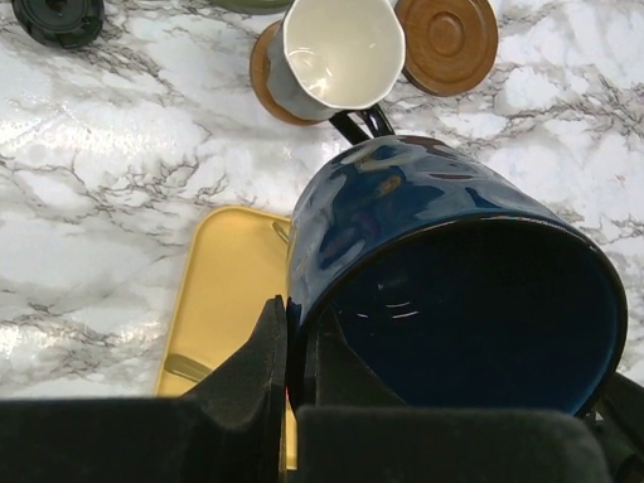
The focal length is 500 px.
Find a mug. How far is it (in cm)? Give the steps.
Pixel: (337, 51)
Opposite edges: (282, 21), (392, 84)
Size in the image = √((392 - 282)² + (84 - 21)²) = 127 px
Physical size ≈ 8.2 cm
Distance = focal length · physical size / size in the image = 500 · 8.2 / 127 = 32.3 cm
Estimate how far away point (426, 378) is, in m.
0.177
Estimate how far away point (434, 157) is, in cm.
15.4
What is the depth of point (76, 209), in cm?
38.5
